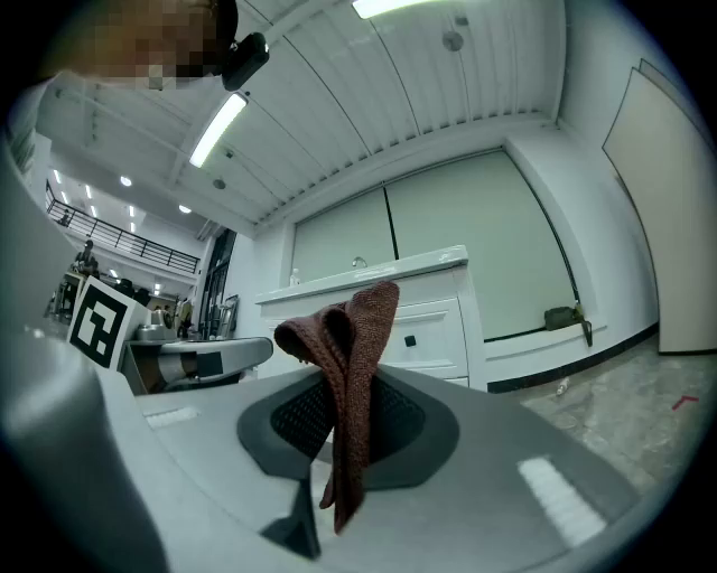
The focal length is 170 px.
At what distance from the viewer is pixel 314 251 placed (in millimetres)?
2542

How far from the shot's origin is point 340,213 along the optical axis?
2483 millimetres

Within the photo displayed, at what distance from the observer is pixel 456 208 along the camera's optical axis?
1.60 m

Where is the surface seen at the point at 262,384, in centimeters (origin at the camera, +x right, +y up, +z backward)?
(-4.4, -4.9, -6.6)

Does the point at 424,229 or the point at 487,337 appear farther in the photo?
the point at 424,229

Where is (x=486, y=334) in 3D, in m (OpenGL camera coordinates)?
(1.110, -0.455, -1.208)

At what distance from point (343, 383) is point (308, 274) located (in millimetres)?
2495

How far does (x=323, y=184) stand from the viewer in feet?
8.04

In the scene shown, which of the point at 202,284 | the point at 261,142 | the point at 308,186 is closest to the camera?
the point at 261,142

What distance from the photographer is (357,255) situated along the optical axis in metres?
2.11

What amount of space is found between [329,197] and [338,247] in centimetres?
91.2

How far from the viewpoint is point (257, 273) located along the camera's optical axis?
292.8 centimetres

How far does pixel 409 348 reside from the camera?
0.48 m

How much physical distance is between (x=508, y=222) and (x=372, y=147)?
6.191 ft

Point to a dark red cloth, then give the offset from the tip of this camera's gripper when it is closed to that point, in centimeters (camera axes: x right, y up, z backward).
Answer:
(354,347), offset (0.5, 1.5, 1.4)

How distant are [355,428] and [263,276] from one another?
124.40 inches

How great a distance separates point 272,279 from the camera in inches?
102.35

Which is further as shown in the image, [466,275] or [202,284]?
[202,284]
